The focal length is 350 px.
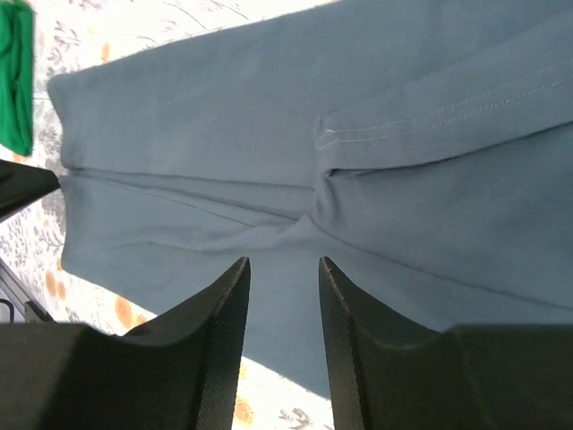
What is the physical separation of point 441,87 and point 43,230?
0.565 m

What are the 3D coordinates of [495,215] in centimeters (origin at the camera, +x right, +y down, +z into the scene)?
(9.7, -0.2, 16.2)

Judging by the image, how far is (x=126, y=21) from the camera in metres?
0.329

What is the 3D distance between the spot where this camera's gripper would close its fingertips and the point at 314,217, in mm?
71

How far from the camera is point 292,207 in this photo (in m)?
0.224

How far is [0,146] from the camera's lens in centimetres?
59.2

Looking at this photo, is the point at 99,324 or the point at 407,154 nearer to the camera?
the point at 407,154

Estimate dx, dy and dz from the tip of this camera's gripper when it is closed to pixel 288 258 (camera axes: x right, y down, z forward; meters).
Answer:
(0.003, 0.007, 0.081)

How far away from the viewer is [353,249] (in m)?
0.203

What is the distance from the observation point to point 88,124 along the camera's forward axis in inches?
15.51

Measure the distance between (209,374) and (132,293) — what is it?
34.0cm

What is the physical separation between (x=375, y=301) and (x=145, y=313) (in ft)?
1.072

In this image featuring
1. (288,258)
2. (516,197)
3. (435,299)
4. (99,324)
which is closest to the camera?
(516,197)

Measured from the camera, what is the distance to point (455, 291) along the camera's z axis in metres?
0.176

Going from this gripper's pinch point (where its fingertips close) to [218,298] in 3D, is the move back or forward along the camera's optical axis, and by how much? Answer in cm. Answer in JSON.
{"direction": "back", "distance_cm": 5.3}

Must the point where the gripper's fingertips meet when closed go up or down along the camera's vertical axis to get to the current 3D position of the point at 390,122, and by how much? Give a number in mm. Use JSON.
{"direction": "up", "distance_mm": 69}

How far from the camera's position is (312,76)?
0.208 m

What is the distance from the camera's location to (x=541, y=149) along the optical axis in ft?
0.488

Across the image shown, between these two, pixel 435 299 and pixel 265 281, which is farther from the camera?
pixel 265 281

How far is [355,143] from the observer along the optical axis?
188mm

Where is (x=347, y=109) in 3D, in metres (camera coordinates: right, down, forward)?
(0.034, -0.060, 0.193)

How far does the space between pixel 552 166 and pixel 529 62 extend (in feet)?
0.149

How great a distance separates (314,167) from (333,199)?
23mm

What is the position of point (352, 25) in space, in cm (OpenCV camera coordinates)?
(3.6, -10.6, 19.1)

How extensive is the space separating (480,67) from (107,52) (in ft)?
1.146

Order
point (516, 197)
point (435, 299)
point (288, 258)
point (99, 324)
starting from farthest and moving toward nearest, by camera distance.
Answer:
1. point (99, 324)
2. point (288, 258)
3. point (435, 299)
4. point (516, 197)

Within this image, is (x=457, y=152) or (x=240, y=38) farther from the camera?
(x=240, y=38)
